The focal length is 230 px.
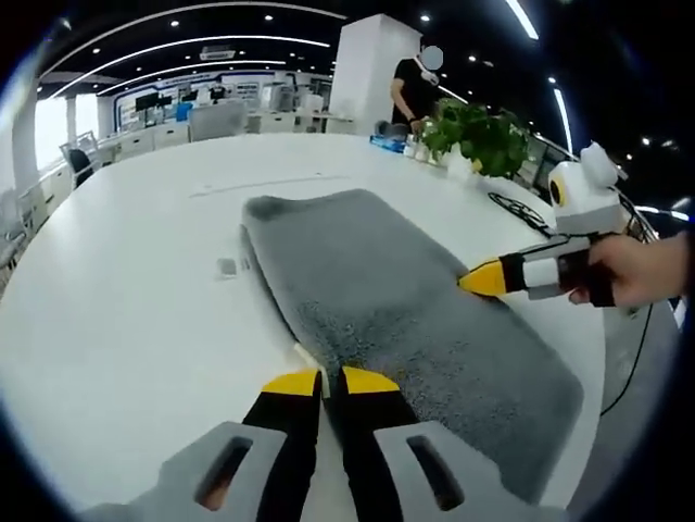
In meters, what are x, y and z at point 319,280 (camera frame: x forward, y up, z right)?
(0.162, -0.011, -0.014)

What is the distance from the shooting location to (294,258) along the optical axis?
17.6 cm

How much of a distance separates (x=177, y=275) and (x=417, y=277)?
20.6cm

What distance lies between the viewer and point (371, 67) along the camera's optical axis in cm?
223.0

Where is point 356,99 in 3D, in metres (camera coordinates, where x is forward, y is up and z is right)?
(2.627, 2.327, 0.246)

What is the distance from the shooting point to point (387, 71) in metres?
2.307

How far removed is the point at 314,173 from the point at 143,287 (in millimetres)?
348

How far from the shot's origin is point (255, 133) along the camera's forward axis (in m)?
2.132

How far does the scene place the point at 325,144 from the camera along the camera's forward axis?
0.692 m

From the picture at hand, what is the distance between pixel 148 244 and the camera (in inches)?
7.42

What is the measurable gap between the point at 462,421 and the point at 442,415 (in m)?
0.014

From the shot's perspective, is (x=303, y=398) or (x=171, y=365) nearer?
(x=303, y=398)

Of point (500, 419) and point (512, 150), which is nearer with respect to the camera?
point (500, 419)

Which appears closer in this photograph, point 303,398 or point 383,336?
point 303,398

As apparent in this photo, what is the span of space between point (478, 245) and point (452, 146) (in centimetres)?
47.4

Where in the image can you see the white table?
[130,284]

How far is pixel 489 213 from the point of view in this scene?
43.2cm

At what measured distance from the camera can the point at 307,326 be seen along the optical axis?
0.435 ft
